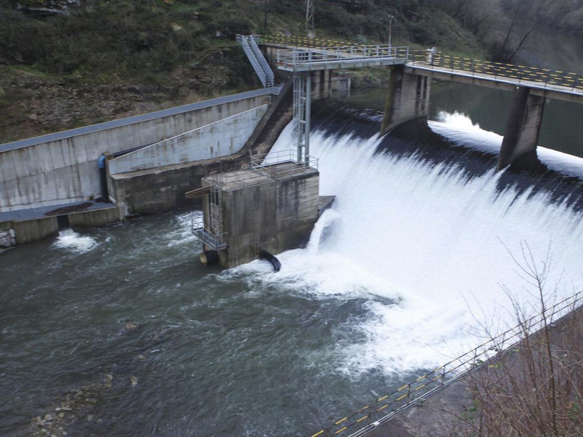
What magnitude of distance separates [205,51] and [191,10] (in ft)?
15.5

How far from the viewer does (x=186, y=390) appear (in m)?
16.4

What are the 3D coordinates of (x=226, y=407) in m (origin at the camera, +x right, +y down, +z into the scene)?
(-1.85, 5.41, 15.69)

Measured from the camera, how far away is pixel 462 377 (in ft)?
43.0

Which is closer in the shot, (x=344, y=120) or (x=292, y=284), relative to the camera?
(x=292, y=284)

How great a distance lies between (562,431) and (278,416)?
9.87 metres

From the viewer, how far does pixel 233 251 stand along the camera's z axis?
23.6 m

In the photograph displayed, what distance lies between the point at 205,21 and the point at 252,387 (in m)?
32.0

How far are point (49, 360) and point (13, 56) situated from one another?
2371 centimetres

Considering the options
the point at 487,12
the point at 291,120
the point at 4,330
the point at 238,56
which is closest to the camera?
the point at 4,330

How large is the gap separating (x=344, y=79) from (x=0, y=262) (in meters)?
26.0

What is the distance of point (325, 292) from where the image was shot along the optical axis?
2132 cm

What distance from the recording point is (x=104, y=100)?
34.2 m

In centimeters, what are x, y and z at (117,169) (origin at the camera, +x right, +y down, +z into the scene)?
(-904, -253, 2858)

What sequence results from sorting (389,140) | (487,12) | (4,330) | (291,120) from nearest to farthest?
(4,330) → (389,140) → (291,120) → (487,12)

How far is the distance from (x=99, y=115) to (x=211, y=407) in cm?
2350

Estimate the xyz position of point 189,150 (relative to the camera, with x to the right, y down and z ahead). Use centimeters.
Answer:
(-568, -379, 3056)

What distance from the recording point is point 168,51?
123 feet

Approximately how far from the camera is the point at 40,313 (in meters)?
20.2

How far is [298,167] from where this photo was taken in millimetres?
26014

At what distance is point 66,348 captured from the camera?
18258 mm

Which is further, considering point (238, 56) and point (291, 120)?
point (238, 56)

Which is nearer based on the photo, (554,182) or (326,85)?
(554,182)
